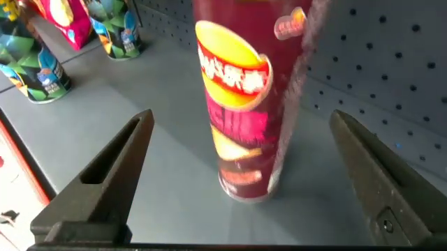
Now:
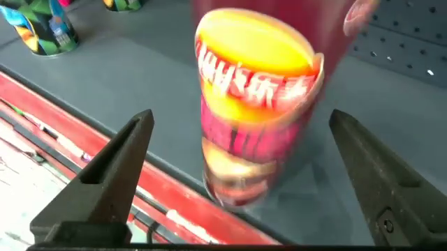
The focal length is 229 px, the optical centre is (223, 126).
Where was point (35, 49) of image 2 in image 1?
[27, 96]
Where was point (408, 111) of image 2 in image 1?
hidden
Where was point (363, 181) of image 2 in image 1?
on the gripper
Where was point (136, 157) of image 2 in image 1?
on the gripper
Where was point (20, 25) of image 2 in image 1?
[12, 77]
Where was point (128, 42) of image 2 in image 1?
[113, 92]
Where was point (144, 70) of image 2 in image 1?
[114, 126]
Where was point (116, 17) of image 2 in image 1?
[115, 64]
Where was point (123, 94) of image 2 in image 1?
[83, 153]
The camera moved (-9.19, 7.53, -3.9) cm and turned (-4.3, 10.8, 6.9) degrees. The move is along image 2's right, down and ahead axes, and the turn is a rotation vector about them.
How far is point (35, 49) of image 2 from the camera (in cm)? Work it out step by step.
Match in image 1: (27, 96)
Lens distortion: small
Corrected for the turn = (27, 96) rotated by (4.3, -10.8, -6.9) degrees = (-70, 102)
Shift in x = -70 - 35 = -105 px
Pixels from centre = -70 - 223 = -293 px
Depth = (focal length * move right - pixels from centre * move ahead) / shift = (229 * (-9.19) - (-293) * (-3.9)) / (-105) = (-2104.51 - 1142.7) / (-105) = -3247.21 / (-105) = 30.9 cm
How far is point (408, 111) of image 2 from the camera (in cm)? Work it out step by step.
Match in image 1: hidden, so can't triangulate
Estimated depth ~ 29.0 cm
